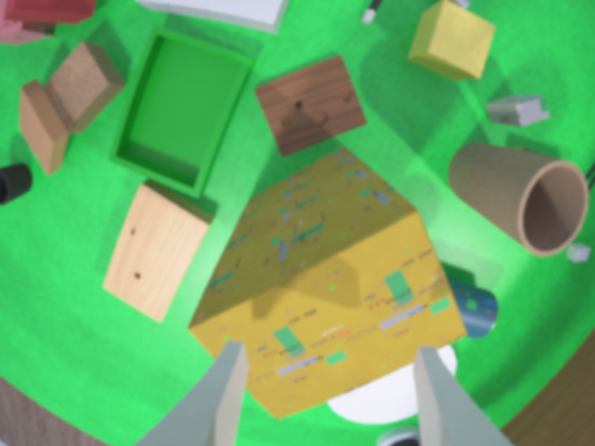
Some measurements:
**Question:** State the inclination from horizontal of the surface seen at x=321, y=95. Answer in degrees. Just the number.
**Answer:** 0

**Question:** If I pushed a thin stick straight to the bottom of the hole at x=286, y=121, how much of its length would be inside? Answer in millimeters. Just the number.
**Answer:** 3

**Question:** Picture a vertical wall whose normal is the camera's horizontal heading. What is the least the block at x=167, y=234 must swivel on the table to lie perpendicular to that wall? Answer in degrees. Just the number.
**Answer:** 32

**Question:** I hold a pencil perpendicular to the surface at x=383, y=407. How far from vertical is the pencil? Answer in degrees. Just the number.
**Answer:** 17

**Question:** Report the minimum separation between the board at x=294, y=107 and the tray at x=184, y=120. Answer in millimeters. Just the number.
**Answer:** 9

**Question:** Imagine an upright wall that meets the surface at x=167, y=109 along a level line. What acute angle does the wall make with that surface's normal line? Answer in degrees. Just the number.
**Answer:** 0

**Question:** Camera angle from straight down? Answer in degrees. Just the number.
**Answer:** 19

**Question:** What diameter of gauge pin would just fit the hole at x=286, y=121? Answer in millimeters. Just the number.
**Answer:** 11

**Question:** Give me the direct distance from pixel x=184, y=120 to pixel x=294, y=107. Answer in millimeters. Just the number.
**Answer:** 115

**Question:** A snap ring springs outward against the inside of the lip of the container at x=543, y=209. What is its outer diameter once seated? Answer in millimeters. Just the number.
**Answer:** 72

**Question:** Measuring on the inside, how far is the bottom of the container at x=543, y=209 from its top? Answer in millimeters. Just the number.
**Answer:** 141

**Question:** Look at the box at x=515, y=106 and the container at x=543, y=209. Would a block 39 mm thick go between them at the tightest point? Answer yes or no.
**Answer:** No

